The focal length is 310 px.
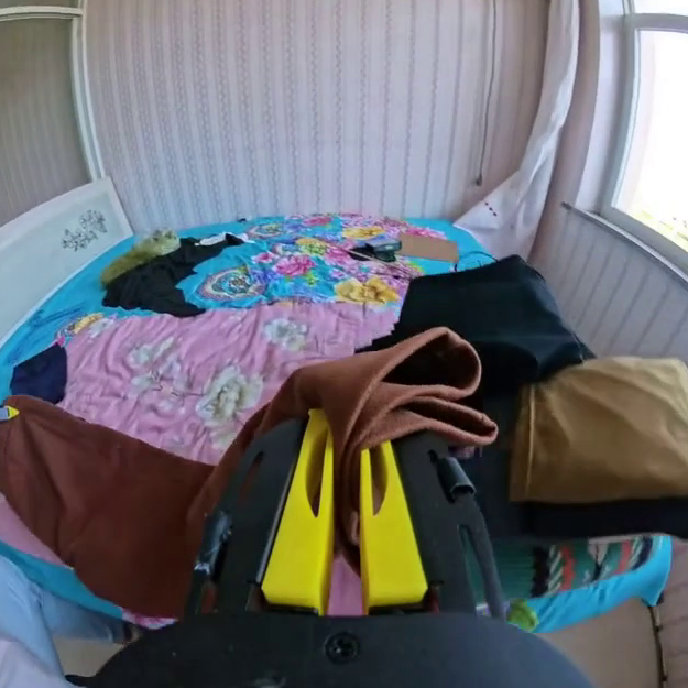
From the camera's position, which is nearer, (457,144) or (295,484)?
(295,484)

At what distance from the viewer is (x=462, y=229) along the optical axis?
1639 mm

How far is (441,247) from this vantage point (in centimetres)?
138.5

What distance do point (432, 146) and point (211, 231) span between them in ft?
4.234

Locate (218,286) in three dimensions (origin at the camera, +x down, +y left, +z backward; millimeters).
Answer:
(-220, 453, -1083)

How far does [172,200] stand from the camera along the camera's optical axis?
170.3 centimetres

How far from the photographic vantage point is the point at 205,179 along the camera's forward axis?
5.402 feet

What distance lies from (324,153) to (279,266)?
2.832 feet

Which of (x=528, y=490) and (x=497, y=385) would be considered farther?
(x=497, y=385)

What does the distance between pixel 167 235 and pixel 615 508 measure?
5.743ft

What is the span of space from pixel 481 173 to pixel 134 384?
192.7 cm

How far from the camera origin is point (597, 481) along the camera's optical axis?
0.676 feet

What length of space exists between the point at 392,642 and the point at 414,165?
192.0 centimetres

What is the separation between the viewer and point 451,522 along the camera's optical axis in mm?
65

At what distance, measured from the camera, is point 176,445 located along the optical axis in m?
0.550

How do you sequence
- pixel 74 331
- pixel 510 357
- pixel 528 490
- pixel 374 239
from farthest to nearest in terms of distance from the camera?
pixel 374 239 → pixel 74 331 → pixel 510 357 → pixel 528 490

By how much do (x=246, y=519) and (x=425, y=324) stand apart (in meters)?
0.440

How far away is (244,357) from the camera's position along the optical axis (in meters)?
0.752

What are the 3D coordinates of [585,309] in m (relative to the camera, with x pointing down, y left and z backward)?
(-0.235, -1.234, -1.330)

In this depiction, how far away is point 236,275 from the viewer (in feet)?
3.771

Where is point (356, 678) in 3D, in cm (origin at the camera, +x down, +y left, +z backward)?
(5.2, -0.2, -3.0)

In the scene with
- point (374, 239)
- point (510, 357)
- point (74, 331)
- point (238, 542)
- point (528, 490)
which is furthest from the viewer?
point (374, 239)

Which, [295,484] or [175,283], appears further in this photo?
[175,283]
